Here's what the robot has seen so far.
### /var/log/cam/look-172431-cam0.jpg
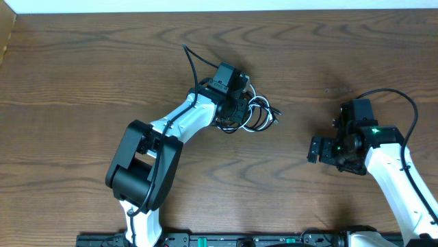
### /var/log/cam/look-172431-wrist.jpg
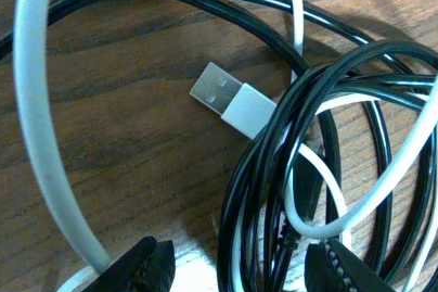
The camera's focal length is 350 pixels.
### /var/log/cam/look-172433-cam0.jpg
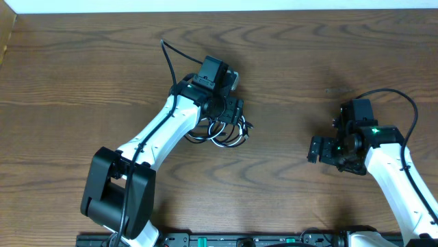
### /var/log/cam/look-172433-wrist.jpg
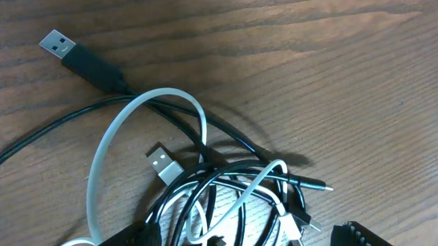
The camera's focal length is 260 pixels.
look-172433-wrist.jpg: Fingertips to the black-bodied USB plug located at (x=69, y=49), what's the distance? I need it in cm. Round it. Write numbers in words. fourteen centimetres
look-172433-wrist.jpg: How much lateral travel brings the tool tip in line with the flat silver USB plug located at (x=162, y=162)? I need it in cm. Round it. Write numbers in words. left five centimetres
